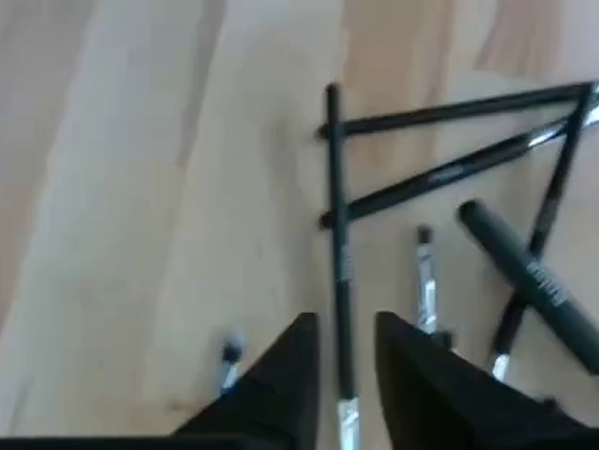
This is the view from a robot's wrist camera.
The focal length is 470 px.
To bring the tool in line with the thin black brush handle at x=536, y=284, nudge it right.
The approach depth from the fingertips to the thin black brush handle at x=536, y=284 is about 0.040 meters.
